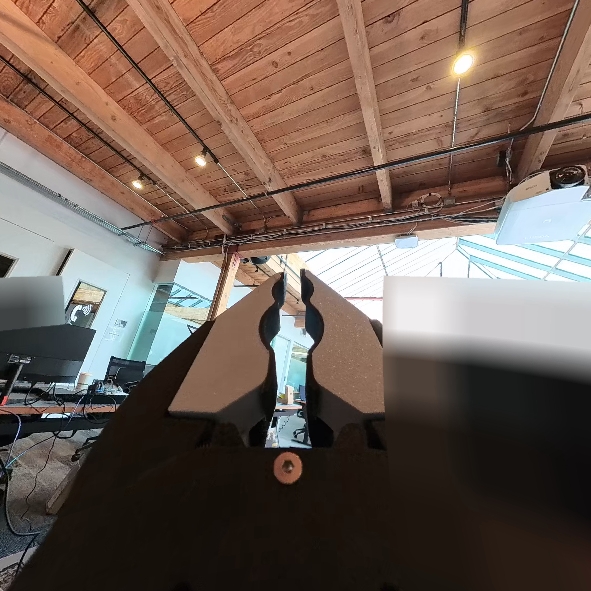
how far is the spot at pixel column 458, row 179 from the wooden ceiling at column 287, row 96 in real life I'd say 1.99 meters.
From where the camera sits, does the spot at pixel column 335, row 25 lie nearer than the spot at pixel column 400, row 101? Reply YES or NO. YES
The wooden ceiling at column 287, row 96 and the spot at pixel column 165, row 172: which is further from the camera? My answer is the spot at pixel column 165, row 172.
